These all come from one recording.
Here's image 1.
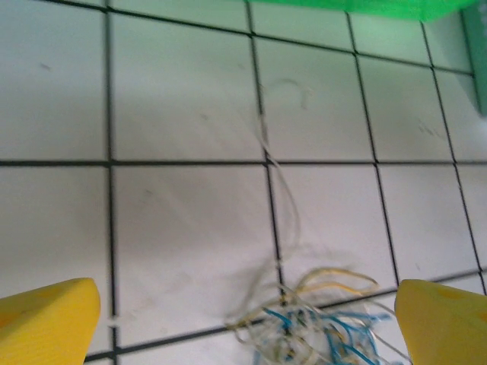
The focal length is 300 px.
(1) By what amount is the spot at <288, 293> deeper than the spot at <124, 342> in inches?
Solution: 1.5 inches
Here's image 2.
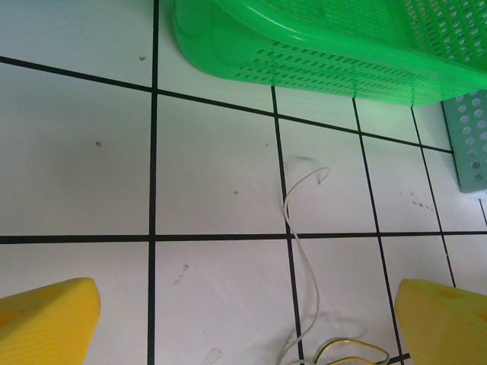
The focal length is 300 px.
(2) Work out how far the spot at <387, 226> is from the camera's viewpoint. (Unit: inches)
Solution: 11.0 inches
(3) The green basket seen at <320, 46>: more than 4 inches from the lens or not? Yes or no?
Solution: yes
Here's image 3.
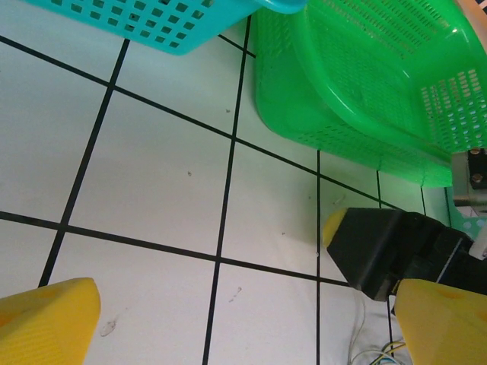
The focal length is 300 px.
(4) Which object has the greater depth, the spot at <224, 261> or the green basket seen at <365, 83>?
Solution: the green basket seen at <365, 83>
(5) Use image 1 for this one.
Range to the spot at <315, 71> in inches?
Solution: 9.5 inches
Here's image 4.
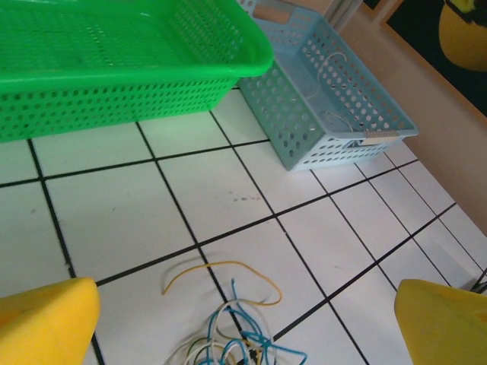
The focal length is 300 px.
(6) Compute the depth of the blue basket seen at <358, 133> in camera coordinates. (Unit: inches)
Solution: 13.5 inches
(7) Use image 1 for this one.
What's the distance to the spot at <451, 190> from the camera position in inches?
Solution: 10.7 inches
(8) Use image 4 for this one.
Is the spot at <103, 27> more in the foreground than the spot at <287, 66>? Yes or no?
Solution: yes
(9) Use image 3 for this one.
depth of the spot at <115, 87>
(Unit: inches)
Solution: 8.1 inches
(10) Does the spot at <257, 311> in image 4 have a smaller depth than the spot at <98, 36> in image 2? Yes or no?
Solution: no
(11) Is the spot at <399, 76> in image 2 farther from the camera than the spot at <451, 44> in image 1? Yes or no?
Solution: no
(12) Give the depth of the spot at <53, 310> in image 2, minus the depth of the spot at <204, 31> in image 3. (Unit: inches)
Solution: -5.1 inches
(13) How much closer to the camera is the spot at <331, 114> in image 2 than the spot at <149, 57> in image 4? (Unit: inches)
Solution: 4.1 inches
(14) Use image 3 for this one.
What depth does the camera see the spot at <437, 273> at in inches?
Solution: 6.6 inches
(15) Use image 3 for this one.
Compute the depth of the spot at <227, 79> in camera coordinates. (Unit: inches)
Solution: 10.5 inches
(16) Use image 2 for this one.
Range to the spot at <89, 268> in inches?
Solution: 6.3 inches
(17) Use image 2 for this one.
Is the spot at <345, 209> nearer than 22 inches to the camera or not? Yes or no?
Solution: yes
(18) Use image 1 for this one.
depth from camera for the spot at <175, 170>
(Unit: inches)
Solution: 7.2 inches
